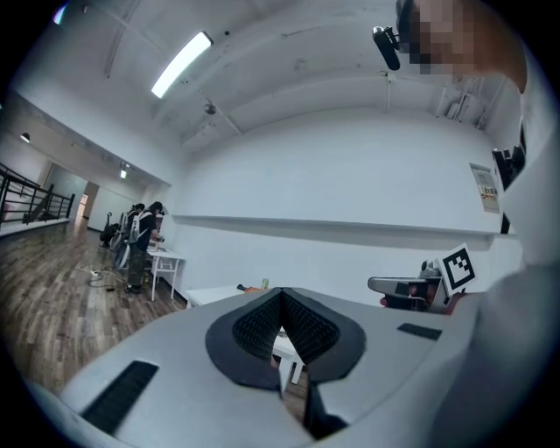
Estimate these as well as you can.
table pixel = (x=220, y=295)
nearer of pixel (x=321, y=122) and pixel (x=219, y=220) = Pixel (x=321, y=122).
closer to viewer pixel (x=319, y=272) vs pixel (x=278, y=197) = Pixel (x=319, y=272).
